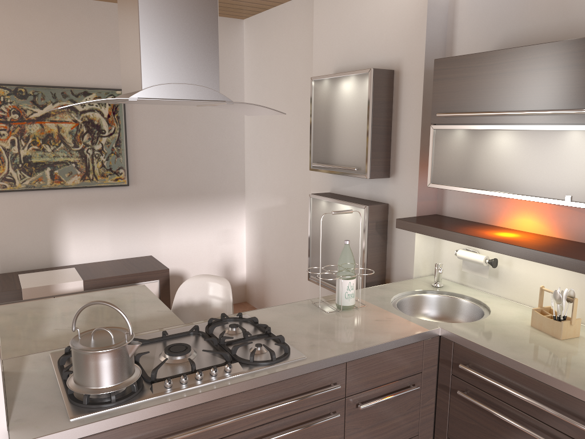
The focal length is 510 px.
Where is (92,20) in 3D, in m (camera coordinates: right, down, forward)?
(-1.57, -1.57, 3.99)

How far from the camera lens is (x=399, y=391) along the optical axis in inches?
81.1

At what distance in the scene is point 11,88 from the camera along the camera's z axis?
377 cm

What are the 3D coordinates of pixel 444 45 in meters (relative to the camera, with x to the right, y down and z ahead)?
(0.80, -0.92, 2.67)

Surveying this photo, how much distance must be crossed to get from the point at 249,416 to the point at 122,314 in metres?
0.53

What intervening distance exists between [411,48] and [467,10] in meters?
0.32

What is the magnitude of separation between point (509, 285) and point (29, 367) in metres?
2.10

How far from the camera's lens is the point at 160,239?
4552mm

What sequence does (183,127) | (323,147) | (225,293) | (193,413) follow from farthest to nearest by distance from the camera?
1. (183,127)
2. (323,147)
3. (225,293)
4. (193,413)

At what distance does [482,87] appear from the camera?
2142mm

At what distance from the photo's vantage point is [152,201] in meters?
4.46

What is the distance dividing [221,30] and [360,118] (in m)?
2.28

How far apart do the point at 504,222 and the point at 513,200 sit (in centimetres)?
12

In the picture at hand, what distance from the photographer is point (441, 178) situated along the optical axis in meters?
2.39

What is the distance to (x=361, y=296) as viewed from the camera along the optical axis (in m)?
2.52

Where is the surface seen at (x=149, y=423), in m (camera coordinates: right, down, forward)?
(-0.43, 0.61, 1.51)

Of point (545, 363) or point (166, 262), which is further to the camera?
point (166, 262)

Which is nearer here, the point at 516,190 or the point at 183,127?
the point at 516,190

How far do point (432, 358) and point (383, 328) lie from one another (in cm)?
25

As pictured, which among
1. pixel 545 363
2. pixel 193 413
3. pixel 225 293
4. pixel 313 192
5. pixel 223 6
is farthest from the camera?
pixel 223 6

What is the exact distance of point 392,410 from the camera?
6.74 ft

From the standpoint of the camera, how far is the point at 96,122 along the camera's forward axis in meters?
4.11

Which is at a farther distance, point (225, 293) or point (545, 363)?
point (225, 293)
